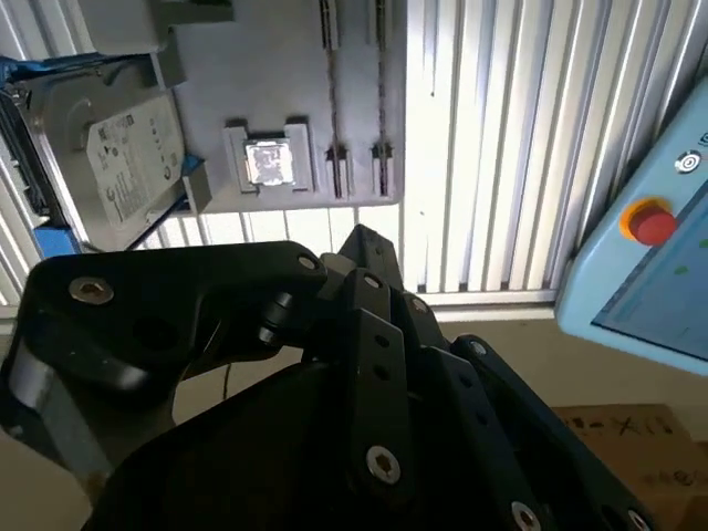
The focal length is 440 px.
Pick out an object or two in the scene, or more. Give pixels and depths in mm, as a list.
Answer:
- red button (653, 221): 328 mm
- grey holder tray (300, 100): 328 mm
- small square processor chip (268, 160): 342 mm

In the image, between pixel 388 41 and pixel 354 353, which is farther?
pixel 388 41

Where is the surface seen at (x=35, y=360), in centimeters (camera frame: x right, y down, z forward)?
(-4.9, 1.5, 6.6)

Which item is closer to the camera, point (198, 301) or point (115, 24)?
point (198, 301)

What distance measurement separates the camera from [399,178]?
361 millimetres

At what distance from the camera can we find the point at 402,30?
307 mm

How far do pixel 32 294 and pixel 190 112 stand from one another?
303 millimetres

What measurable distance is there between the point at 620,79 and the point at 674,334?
247 mm

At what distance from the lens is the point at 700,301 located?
15.34 inches

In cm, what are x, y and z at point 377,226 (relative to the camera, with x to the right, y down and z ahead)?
(2.2, -3.4, 39.0)

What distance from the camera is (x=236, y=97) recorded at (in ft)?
1.074

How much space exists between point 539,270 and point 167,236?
34.7cm

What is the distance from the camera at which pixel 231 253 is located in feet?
0.326

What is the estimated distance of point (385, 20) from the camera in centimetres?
28.9

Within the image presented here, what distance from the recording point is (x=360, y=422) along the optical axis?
68mm

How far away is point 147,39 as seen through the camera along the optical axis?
0.187 m

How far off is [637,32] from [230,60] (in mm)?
292

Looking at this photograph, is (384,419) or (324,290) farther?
(324,290)
